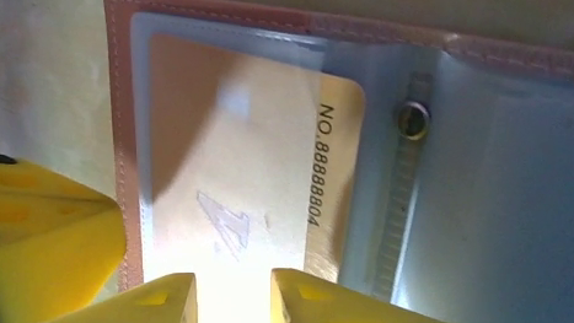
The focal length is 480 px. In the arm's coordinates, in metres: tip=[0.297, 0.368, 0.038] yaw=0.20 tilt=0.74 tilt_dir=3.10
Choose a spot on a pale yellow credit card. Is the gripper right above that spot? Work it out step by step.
Pale yellow credit card: pixel (255, 135)
Going straight down, the gripper lands at: (273, 263)
Offset right in the image: about -0.004 m
Offset up in the image: about 0.028 m
Image right, in the arm's axes = (cos(yaw), sin(yaw)) = (cos(0.20), sin(0.20)) = (0.980, 0.199)
Image up, in the arm's axes = (-sin(yaw), cos(yaw)) = (-0.199, 0.980)
Move = offset right * image right + offset up * image up = -0.004 * (0.980, 0.199) + 0.028 * (-0.199, 0.980) = (-0.009, 0.027) m
Goal = tip + move = (0.297, 0.368) + (-0.009, 0.027) = (0.288, 0.395) m
Distance to move = sqrt((-0.009)^2 + 0.027^2) = 0.028 m
Lined up (within 0.02 m)? 0.028 >= 0.02, so no
